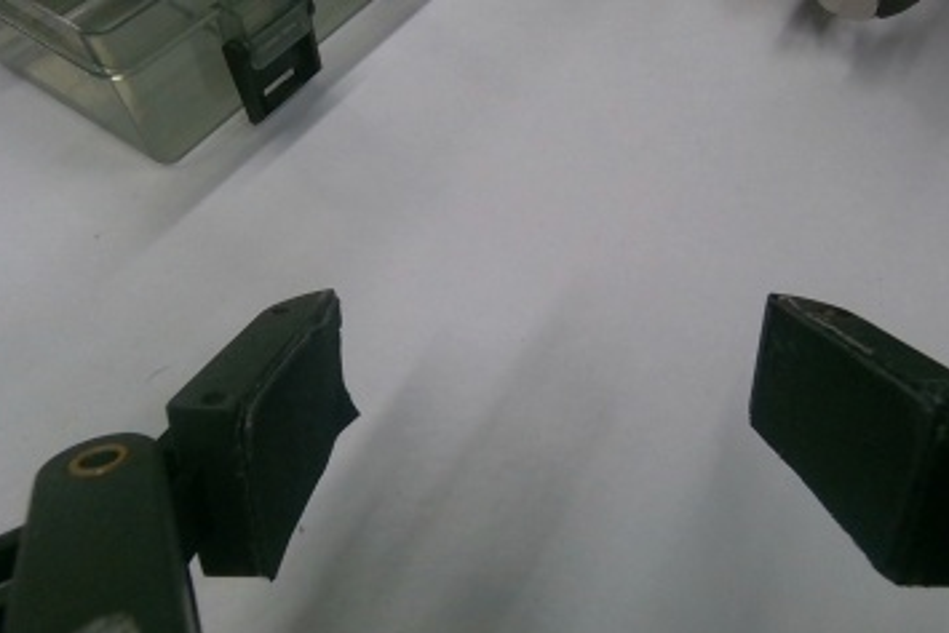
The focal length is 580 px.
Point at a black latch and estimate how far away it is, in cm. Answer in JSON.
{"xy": [274, 65], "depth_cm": 15.1}
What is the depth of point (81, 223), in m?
0.144
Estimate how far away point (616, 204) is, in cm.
16.7
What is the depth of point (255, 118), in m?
0.158
